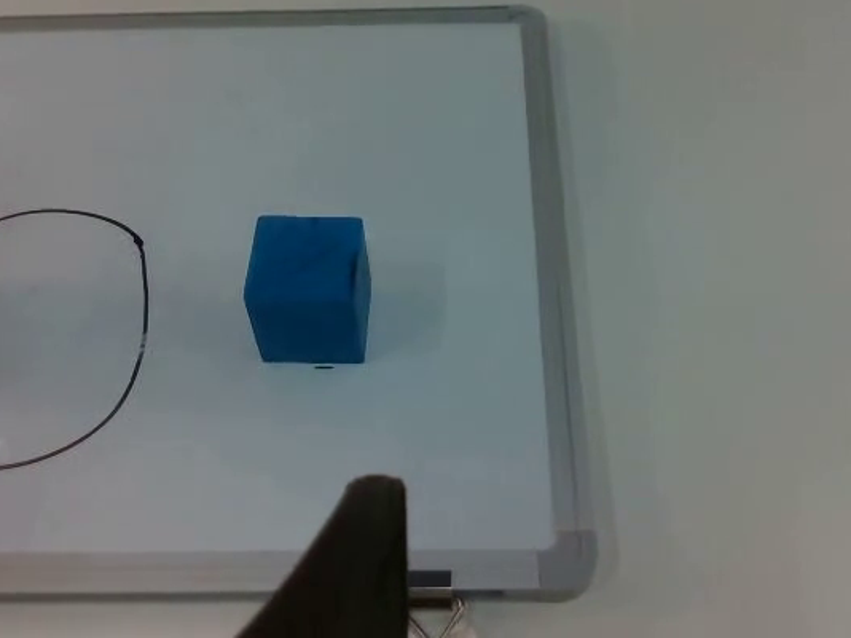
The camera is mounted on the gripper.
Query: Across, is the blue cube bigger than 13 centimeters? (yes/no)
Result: No.
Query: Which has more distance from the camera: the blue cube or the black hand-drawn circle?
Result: The black hand-drawn circle.
